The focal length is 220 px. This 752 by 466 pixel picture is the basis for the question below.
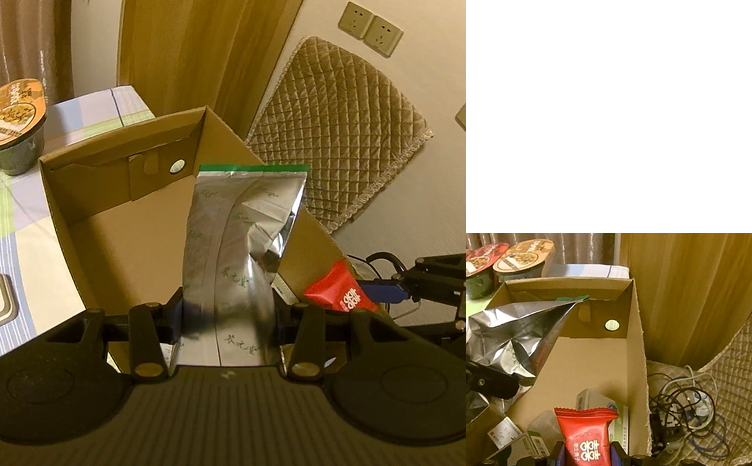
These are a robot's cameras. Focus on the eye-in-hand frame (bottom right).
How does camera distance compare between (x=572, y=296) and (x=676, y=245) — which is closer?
(x=572, y=296)

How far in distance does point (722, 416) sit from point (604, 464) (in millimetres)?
682

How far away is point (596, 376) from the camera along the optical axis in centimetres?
36.2

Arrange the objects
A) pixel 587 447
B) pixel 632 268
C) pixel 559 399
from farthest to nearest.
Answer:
pixel 632 268 > pixel 559 399 > pixel 587 447

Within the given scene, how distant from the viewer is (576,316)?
0.389 meters

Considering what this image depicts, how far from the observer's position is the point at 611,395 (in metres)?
0.340

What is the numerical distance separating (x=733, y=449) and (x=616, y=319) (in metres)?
0.526

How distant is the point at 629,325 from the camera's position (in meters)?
0.377

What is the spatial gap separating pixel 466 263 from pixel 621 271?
1.490 ft

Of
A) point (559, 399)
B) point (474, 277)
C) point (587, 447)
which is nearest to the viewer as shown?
point (587, 447)

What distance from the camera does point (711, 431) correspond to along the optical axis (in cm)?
61.1

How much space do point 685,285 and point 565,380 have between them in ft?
1.773

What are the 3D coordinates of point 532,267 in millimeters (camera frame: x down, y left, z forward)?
(-195, 170, 468)

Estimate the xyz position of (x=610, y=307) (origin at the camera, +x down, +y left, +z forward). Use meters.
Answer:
(-0.072, -0.003, 0.372)

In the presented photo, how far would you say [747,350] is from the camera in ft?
1.971

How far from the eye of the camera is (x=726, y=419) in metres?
0.633

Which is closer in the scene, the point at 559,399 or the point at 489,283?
the point at 559,399

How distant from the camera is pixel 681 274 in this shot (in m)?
0.662

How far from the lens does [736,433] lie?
1.841ft

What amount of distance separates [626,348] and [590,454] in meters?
0.305

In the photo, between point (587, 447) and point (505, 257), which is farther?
point (505, 257)

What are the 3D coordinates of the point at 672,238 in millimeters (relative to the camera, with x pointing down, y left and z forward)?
(-330, -190, 577)

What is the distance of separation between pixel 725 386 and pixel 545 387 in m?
0.612
